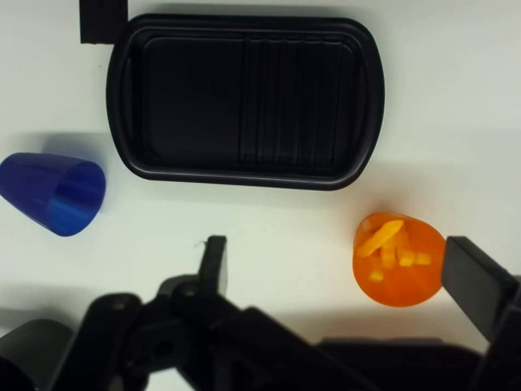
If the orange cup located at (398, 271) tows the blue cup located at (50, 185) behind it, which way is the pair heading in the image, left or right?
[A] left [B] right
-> B
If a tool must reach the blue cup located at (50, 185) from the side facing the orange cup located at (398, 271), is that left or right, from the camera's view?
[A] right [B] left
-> A
